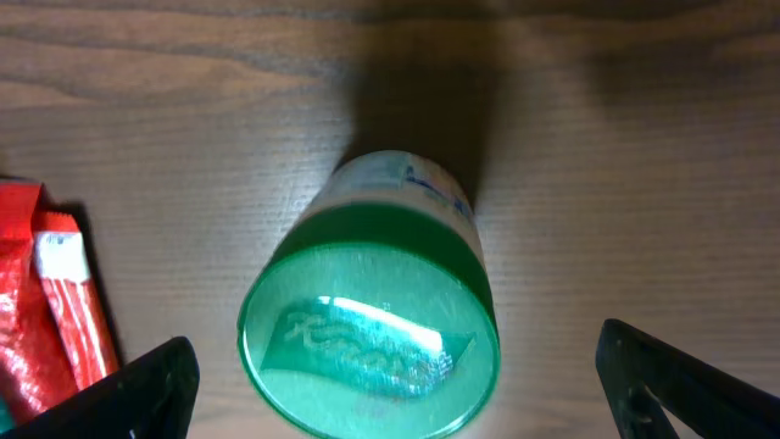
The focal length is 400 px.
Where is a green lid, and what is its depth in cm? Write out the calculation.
Pixel: (369, 339)
Edges: (239, 320), (494, 320)
Size in pixels = 494 - 239 = 255 px
True size ~ 6.2 cm
Depth = focal length * true size / size in pixels = 400 * 6.2 / 255 = 9.7 cm
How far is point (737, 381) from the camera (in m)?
0.065
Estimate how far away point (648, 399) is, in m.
0.080
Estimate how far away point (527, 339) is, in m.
0.189
